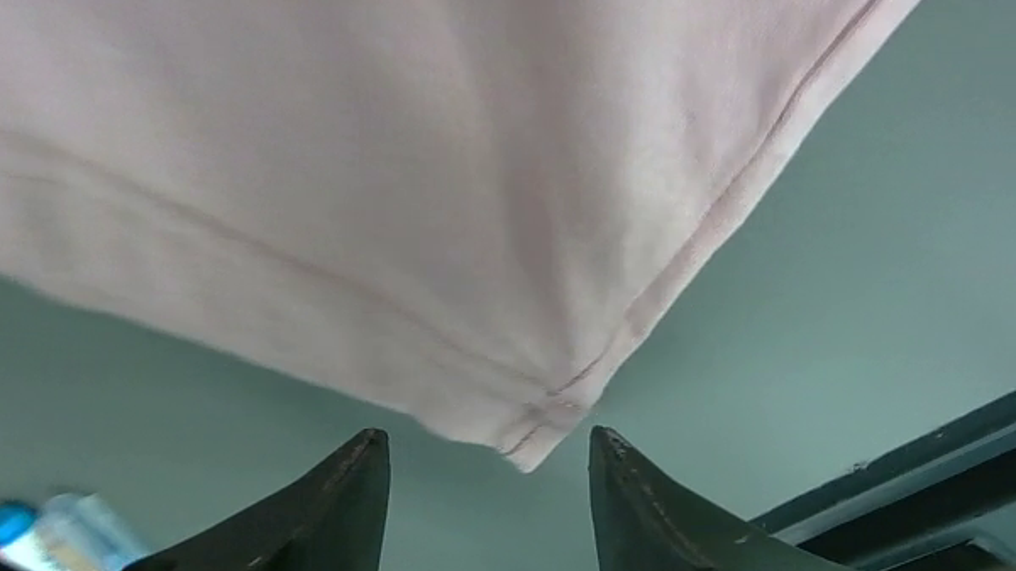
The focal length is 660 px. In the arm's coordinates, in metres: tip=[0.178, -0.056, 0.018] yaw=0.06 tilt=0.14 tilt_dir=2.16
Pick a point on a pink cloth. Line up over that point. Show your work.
Pink cloth: at (419, 182)
Spot straight below the gripper: (487, 438)
Offset right in the image ≈ -0.011 m
Offset up in the image ≈ 0.060 m
Image right, in the arm's axes = (cos(yaw), sin(yaw)) = (cos(0.06), sin(0.06)) = (0.998, 0.060)
Image up, in the arm's axes = (-sin(yaw), cos(yaw)) = (-0.060, 0.998)
Move = offset right × image right + offset up × image up = -0.011 × (0.998, 0.060) + 0.060 × (-0.060, 0.998) = (-0.015, 0.059) m
New position = tip + move = (0.178, -0.056) + (-0.015, 0.059) = (0.163, 0.003) m
Length of the move = √((-0.015)² + 0.059²) = 0.061 m
Lined up before moving (within 0.02 m)? 0.061 ≥ 0.02, so no
